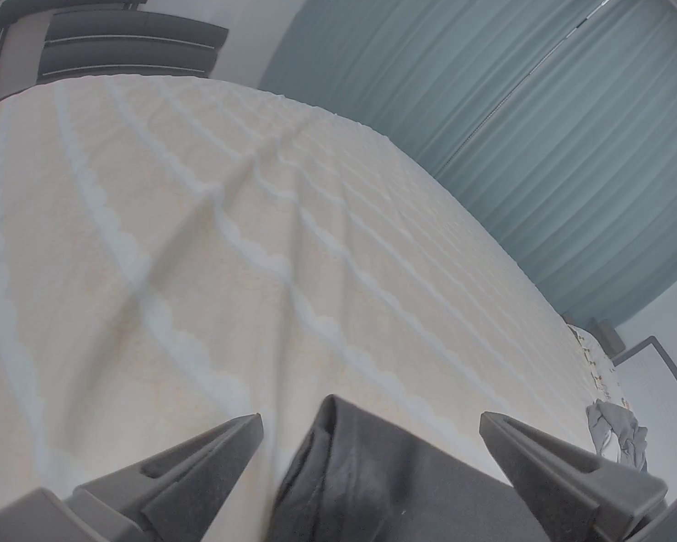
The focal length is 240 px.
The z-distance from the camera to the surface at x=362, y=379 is 5.5 inches.
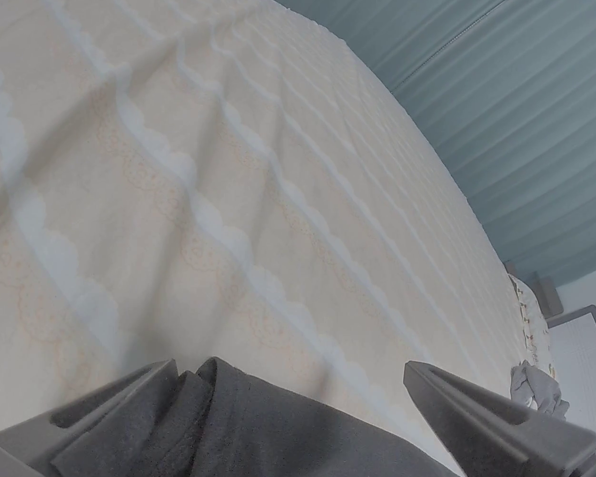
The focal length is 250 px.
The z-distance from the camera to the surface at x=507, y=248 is 53.4 inches.
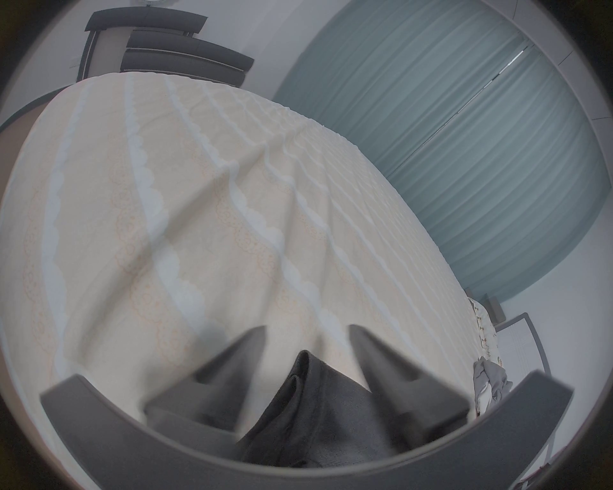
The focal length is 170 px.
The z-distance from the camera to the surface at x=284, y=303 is 4.5 inches.
